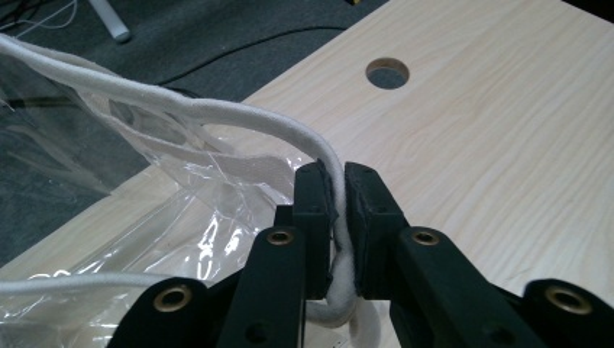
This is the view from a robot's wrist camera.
farther-by pixel 190,254 vs pixel 309,235	20 cm
farther-by pixel 494,84 vs pixel 420,199	6 cm
farther-by pixel 35,202 vs pixel 152,274	78 cm
